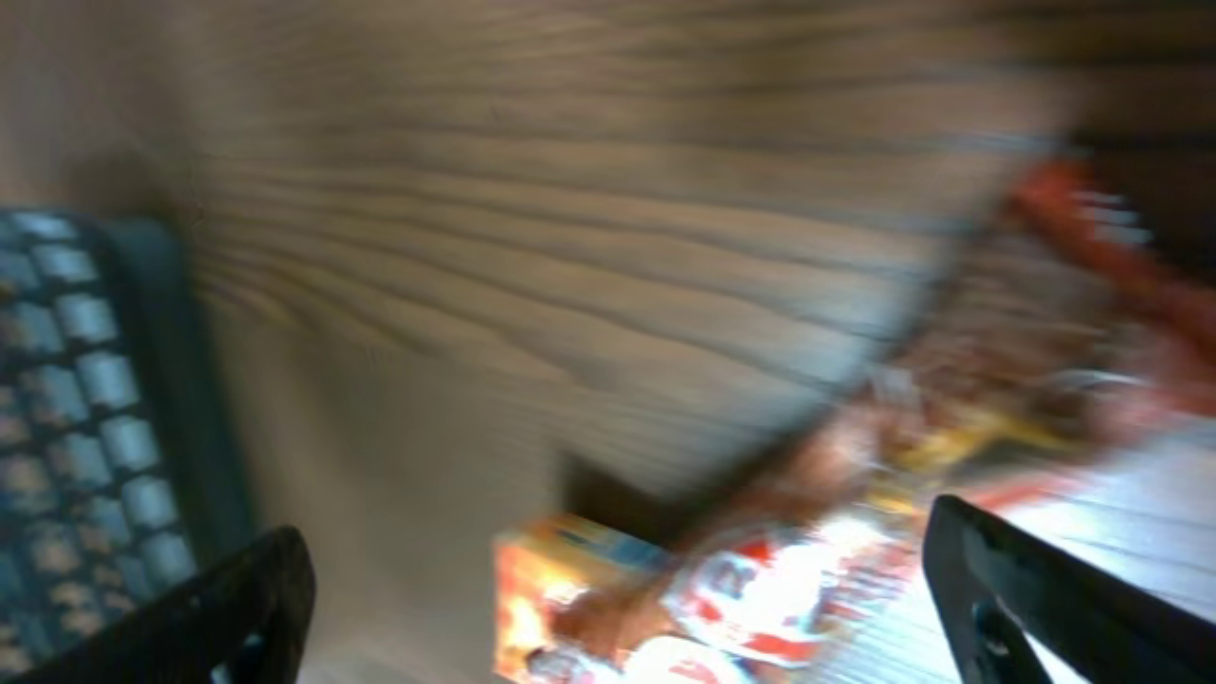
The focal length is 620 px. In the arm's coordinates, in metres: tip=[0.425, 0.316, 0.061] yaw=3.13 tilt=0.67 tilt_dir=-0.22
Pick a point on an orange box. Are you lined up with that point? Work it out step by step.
Orange box: pixel (563, 557)
Spot straight below the gripper: (780, 419)
Error right in the image ≈ -0.052 m
Error up in the image ≈ -0.051 m
Image right, in the arm's axes = (cos(yaw), sin(yaw)) = (cos(3.13), sin(3.13)) = (-1.000, 0.012)
Image up, in the arm's axes = (-sin(yaw), cos(yaw)) = (-0.012, -1.000)
Move = error right × image right + error up × image up = -0.052 × (-1.000, 0.012) + (-0.051) × (-0.012, -1.000) = (0.053, 0.050) m
Goal = tip + move = (0.425, 0.316) + (0.053, 0.050) = (0.478, 0.366) m
Length of the move = √(0.053² + 0.050²) = 0.073 m
Lined up (within 0.02 m)? 0.073 ≥ 0.02, so no
